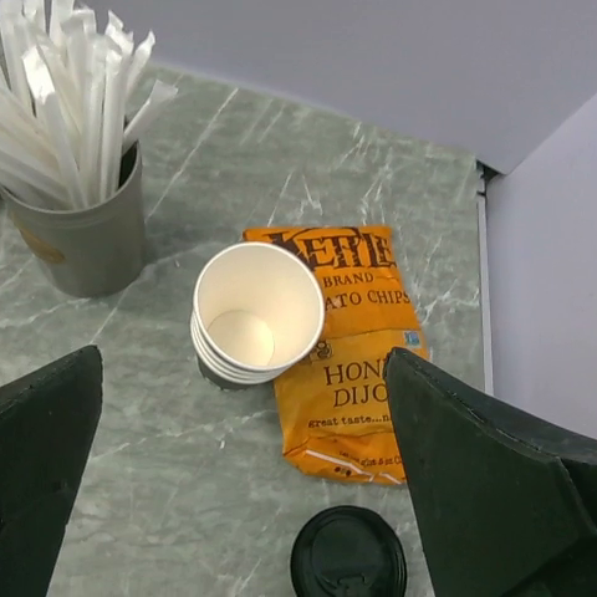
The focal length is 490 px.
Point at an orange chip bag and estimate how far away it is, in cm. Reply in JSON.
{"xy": [333, 411], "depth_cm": 45.5}
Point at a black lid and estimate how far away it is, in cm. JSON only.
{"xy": [347, 554], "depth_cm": 40.3}
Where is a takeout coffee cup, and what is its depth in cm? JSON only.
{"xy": [256, 322], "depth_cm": 42.9}
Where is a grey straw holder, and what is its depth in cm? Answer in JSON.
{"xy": [87, 249], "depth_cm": 38.7}
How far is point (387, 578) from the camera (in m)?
0.40
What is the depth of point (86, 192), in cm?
37.3
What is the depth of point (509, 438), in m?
0.08
